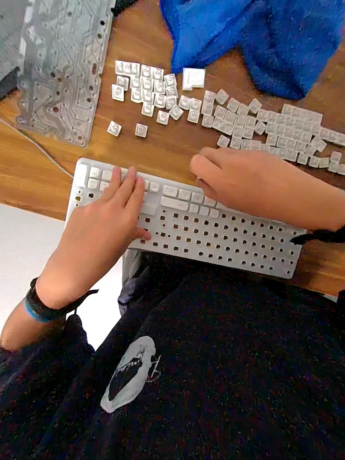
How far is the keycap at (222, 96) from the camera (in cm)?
27.3
